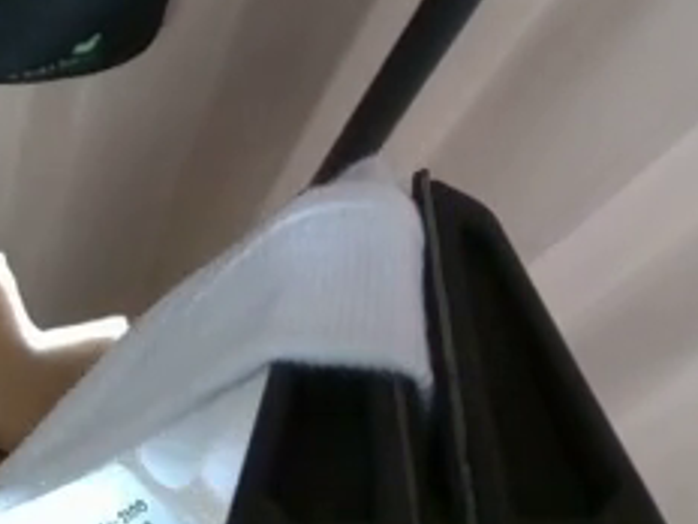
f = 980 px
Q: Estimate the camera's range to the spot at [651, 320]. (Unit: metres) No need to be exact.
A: The depth is 0.93 m.
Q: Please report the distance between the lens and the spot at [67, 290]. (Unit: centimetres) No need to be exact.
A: 129 cm.
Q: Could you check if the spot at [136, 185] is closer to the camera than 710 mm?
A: No
